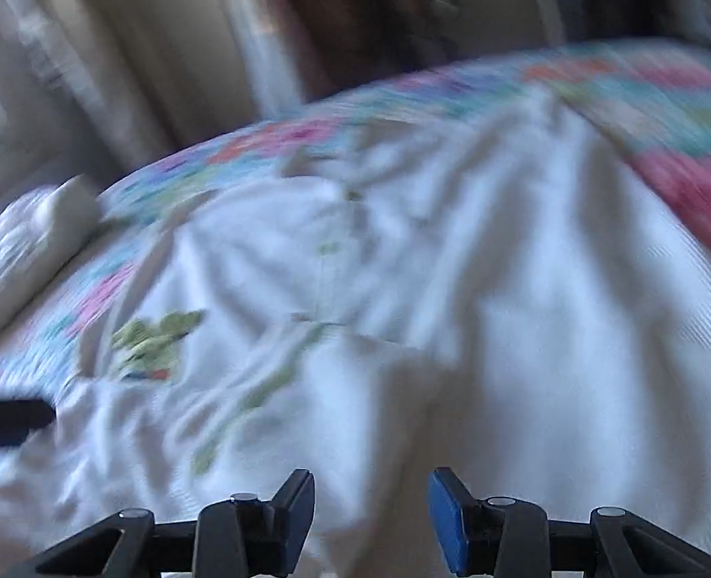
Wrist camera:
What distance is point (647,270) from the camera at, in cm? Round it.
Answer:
26 cm
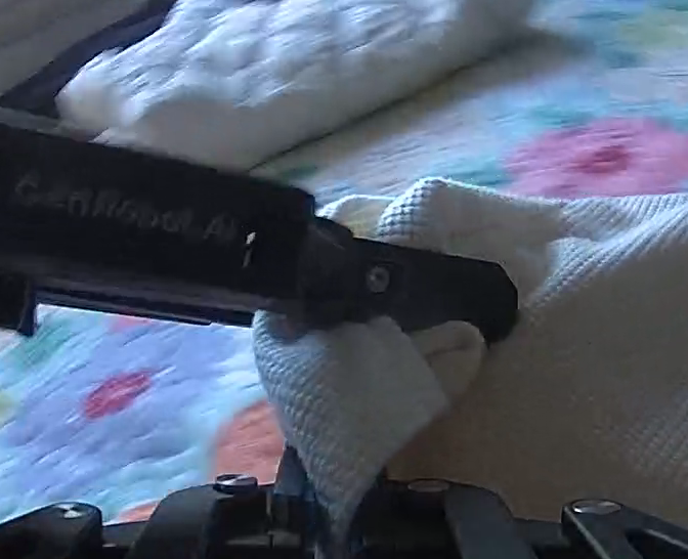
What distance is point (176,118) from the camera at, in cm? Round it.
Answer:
64 cm
